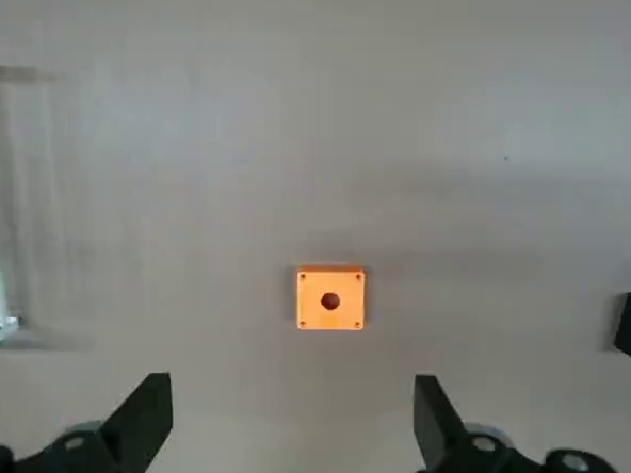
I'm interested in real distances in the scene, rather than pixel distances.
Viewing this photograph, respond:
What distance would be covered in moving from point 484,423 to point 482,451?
1.747 ft

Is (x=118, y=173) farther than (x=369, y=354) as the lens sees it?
No

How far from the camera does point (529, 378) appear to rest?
1.744ft

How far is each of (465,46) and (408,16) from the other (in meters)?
0.070

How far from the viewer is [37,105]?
0.466 meters

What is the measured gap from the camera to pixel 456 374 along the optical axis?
0.531 metres

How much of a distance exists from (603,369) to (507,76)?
1.292 feet

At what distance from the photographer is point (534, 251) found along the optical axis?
0.499m

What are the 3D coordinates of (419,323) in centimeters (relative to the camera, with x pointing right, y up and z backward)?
(13.1, -10.9, -51.7)

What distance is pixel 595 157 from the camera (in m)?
0.477

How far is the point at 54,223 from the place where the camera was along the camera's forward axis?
0.493 m

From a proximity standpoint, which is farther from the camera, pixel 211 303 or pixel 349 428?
pixel 349 428

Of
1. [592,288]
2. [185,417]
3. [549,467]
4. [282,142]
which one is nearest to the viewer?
[549,467]

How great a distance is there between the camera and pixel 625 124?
1.541ft

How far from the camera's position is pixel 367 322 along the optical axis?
0.517m

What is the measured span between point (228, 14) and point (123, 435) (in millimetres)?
451

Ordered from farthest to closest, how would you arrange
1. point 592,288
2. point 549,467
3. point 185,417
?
point 185,417
point 592,288
point 549,467

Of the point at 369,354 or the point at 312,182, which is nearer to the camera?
the point at 312,182

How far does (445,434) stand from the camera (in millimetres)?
104

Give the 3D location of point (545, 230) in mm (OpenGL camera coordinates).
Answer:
(276, 7, -493)

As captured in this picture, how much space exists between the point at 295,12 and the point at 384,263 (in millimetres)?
298

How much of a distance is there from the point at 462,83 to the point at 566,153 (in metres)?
0.148

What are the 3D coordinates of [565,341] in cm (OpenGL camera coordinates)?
(32.0, -13.5, -52.1)
